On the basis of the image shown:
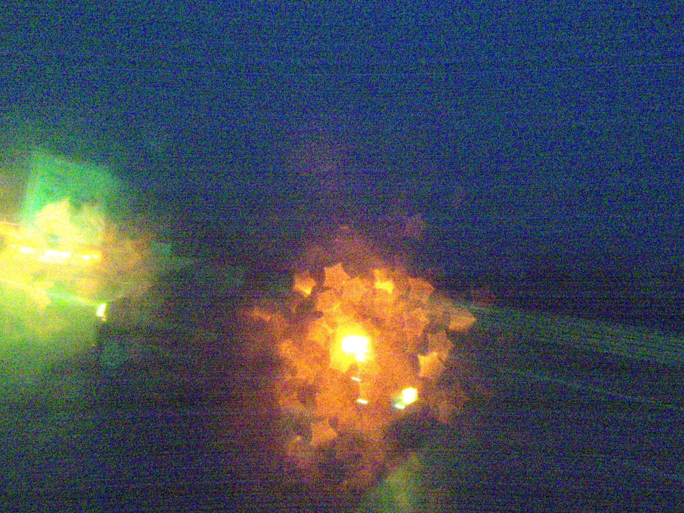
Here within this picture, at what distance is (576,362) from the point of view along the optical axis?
10.3 m

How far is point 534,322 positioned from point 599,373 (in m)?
1.82

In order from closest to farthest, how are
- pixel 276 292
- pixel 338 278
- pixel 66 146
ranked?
pixel 338 278 → pixel 276 292 → pixel 66 146

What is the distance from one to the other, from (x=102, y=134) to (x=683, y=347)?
17165mm

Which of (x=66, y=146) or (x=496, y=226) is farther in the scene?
(x=66, y=146)

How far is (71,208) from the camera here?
13.6m

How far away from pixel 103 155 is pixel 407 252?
14.3 meters

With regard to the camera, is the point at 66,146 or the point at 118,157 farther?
the point at 118,157

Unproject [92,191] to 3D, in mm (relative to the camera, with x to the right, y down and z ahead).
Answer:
(-8382, -2077, 14184)

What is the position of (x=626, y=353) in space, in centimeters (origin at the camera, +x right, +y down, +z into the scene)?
(682, 223, 1008)

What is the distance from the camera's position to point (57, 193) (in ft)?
43.3

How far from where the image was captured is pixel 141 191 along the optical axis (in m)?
15.3

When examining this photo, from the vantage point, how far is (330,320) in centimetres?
340

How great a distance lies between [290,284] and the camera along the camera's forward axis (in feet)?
11.5

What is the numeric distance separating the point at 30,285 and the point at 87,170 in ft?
12.9

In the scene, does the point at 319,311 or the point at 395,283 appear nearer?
the point at 395,283

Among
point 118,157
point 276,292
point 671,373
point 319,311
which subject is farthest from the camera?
point 118,157

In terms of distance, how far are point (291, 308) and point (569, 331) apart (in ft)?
31.7

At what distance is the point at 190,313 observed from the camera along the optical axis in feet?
13.1

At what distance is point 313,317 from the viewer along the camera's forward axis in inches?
143

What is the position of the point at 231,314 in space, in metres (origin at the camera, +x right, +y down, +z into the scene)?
(-0.97, 0.49, 3.67)

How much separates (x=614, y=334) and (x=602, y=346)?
0.41 m

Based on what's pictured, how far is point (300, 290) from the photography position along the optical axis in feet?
11.1
